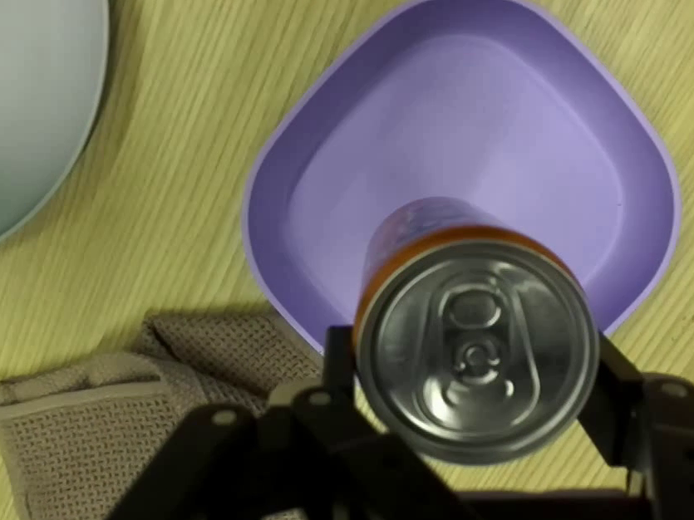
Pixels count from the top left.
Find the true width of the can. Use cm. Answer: 5.7 cm
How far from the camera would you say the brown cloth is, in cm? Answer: 32.6 cm
